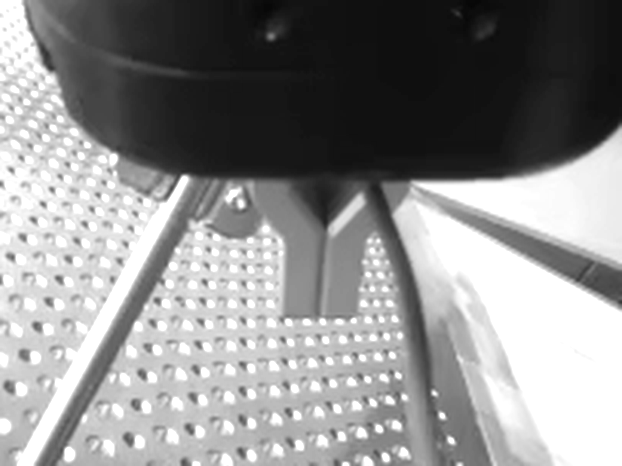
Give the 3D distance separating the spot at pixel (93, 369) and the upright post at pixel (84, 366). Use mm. Somewhere around 2 millimeters.
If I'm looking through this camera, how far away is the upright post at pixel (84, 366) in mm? I'd say 196 millimeters.
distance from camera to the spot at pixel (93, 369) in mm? 196 millimeters or so.
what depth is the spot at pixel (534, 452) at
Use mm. About 452 millimeters.
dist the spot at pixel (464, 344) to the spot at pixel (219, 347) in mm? The distance is about 205 millimeters.
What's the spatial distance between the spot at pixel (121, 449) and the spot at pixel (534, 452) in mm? Approximately 241 millimeters.
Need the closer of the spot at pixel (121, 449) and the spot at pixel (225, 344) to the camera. I'd say the spot at pixel (121, 449).
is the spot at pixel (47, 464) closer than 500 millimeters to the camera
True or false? true
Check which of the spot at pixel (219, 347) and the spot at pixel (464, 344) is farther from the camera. The spot at pixel (464, 344), I'd say.
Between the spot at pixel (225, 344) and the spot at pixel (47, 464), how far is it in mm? Around 180 millimeters.
